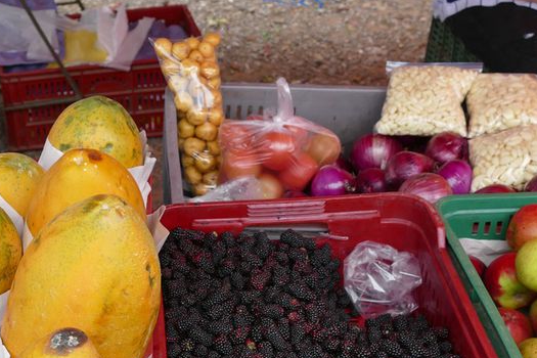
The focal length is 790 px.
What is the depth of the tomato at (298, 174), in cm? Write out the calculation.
Endpoints: (313, 158), (284, 188)
True size ≈ 14.6 cm
Apparent size = √((313 - 284)² + (188 - 158)²) = 42 px
Distance from the camera = focal length · true size / apparent size = 790 · 14.6 / 42 = 274.6 cm
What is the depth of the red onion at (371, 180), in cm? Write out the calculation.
Endpoints: (356, 181), (386, 181)
True size ≈ 10.4 cm
Apparent size = 386 - 356 = 30 px
Distance from the camera = focal length · true size / apparent size = 790 · 10.4 / 30 = 273.9 cm
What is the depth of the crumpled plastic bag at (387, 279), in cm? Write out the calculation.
Endpoints: (343, 279), (422, 279)
True size ≈ 21.3 cm
Apparent size = 422 - 343 = 79 px
Distance from the camera = focal length · true size / apparent size = 790 · 21.3 / 79 = 213.0 cm
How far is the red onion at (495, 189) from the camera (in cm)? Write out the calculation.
Endpoints: (474, 192), (515, 190)
True size ≈ 13.2 cm
Apparent size = √((515 - 474)² + (192 - 190)²) = 41 px
Distance from the camera = focal length · true size / apparent size = 790 · 13.2 / 41 = 254.3 cm
